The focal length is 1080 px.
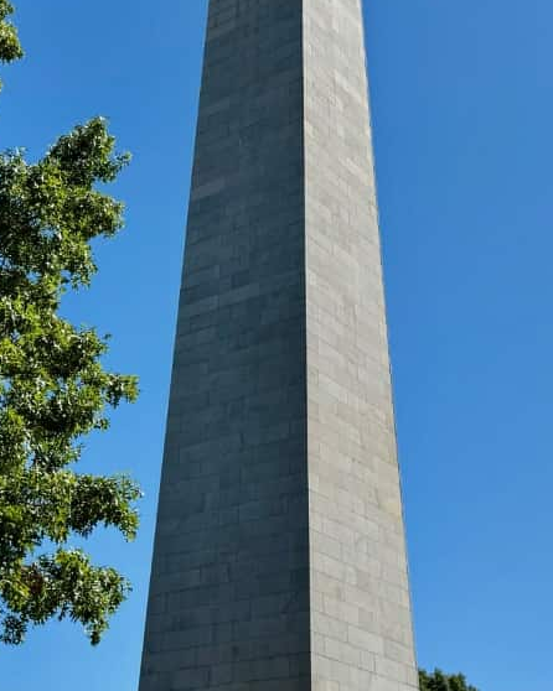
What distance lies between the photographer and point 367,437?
2612 cm

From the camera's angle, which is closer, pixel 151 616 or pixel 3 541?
pixel 3 541

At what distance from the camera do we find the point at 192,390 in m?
25.9

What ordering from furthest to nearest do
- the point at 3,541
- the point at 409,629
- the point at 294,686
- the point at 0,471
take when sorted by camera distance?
the point at 409,629 → the point at 294,686 → the point at 0,471 → the point at 3,541

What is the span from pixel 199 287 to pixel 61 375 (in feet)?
36.0

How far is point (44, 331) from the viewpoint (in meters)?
15.6

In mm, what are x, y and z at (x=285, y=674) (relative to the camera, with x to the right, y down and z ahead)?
(170, 6579, 21723)

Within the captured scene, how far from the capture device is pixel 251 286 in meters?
26.1

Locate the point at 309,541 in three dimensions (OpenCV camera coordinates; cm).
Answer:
(66, 408, 2265)

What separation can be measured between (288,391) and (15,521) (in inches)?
523

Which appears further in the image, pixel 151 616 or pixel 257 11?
pixel 257 11

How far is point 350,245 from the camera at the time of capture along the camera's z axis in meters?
27.7

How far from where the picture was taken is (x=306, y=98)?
2745cm

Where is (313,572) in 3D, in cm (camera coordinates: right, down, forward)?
(73, 468, 2243)

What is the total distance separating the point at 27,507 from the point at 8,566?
4.46 ft

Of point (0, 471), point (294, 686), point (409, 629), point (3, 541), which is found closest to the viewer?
point (3, 541)

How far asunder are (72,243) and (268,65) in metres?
14.2

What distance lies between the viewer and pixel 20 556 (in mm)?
11959

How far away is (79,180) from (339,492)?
33.4 feet

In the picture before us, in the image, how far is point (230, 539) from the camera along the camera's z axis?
77.6ft

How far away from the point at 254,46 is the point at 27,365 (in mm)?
16714

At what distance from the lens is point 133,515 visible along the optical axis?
51.6ft

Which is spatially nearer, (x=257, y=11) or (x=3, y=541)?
(x=3, y=541)
